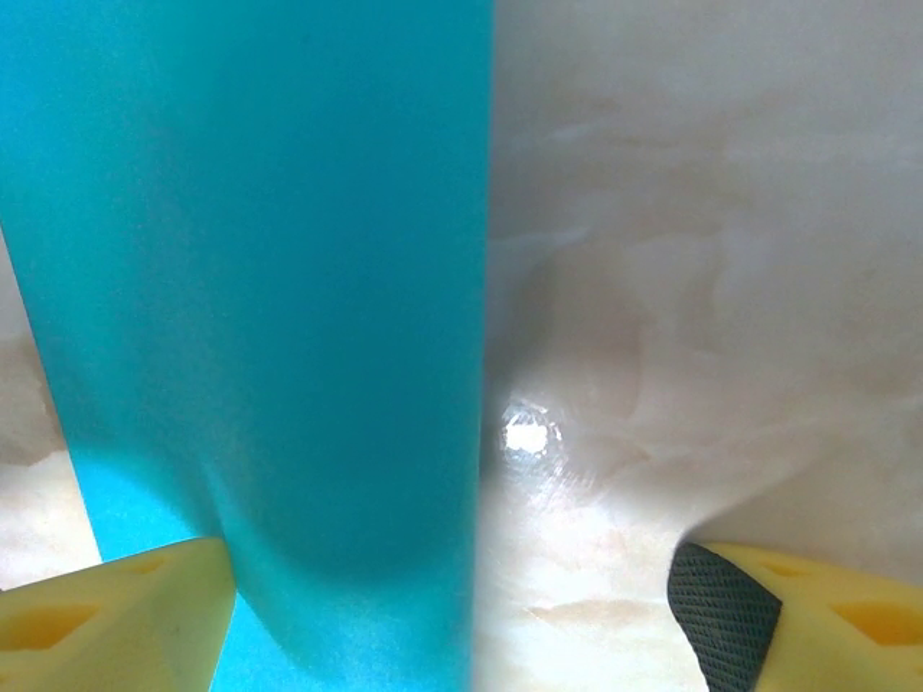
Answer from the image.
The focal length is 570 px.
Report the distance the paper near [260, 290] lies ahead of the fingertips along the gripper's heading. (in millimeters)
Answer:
13 mm or so.
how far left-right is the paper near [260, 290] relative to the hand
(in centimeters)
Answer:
3.1 cm to the left or so.
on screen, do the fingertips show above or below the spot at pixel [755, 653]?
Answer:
In the frame, the fingertips are above the spot at pixel [755, 653].
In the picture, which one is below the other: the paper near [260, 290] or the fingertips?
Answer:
The fingertips appear below the paper near [260, 290] in the picture.
